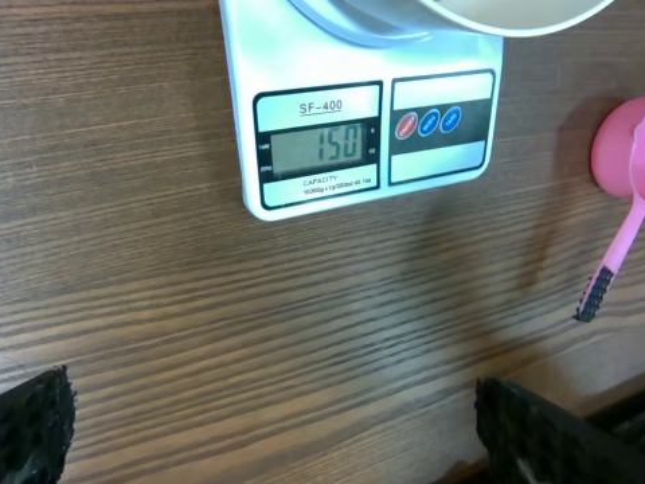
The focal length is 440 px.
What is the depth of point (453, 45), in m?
0.22
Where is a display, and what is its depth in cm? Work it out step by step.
Location: (325, 147)
Edge pixels: (315, 129), (322, 166)
Span in pixels = √((322 - 315)² + (166 - 129)²) = 38 px
Physical span ≈ 1.8 cm
Distance from the camera = focal length × physical span / span in pixels = 440 × 1.8 / 38 = 20.8 cm
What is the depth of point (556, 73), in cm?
28.0
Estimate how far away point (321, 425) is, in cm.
28.2
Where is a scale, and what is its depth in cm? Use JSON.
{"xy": [363, 94], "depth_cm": 21.1}
